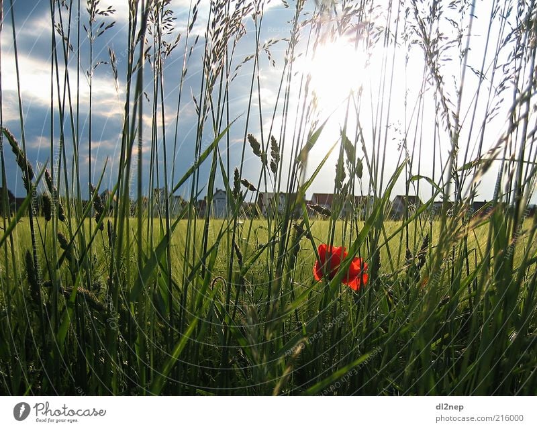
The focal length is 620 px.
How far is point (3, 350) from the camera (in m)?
0.753
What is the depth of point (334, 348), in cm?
74.8
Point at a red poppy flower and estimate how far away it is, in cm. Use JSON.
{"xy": [333, 266], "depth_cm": 86.0}
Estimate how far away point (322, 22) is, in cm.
75.2
